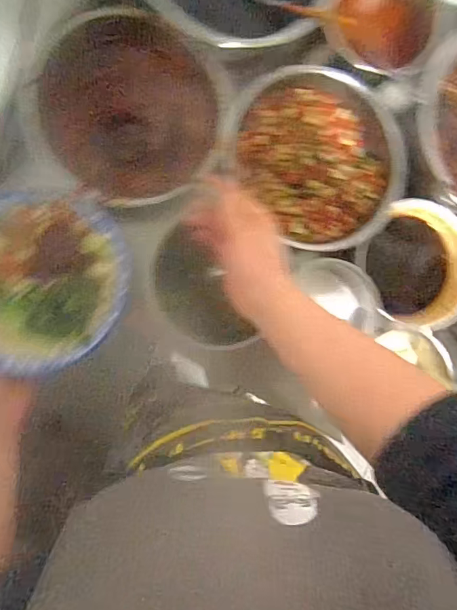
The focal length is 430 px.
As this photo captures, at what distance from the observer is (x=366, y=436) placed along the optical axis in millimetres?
368

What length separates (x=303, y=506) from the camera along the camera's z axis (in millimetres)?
271

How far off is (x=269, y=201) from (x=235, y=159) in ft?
0.26

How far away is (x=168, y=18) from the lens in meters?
0.48

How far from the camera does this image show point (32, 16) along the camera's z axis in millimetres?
417

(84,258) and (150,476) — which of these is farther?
(84,258)

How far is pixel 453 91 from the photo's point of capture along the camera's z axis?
24.34 inches

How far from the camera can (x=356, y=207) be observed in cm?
60.9

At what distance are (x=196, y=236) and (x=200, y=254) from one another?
2.7 cm

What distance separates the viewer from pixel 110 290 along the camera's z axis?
501mm

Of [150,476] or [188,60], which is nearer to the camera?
[150,476]

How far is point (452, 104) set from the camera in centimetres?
62.3

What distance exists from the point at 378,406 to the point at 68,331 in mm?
333

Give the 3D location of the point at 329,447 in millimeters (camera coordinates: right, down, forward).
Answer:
(103, 142, 458)

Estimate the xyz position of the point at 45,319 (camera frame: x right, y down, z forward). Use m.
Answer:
(-0.206, 0.014, 0.481)

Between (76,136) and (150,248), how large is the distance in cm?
16.2

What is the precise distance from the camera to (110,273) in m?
0.50

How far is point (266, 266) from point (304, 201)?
224mm

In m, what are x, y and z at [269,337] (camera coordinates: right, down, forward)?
(0.039, 0.029, 0.417)

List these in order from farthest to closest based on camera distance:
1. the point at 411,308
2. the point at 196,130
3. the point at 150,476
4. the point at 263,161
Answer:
the point at 411,308, the point at 263,161, the point at 196,130, the point at 150,476

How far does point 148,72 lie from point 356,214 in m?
0.34

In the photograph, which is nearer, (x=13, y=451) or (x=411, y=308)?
(x=13, y=451)

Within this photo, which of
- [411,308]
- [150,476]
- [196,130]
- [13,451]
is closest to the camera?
[150,476]
